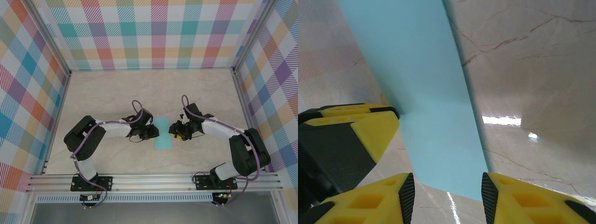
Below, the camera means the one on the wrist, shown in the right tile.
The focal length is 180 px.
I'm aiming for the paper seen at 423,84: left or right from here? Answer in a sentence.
From the hand's current position, the paper seen at 423,84 is to the left.

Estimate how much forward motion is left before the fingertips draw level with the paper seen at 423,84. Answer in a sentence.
To be level with the paper seen at 423,84, the gripper must still advance 6.3 cm.

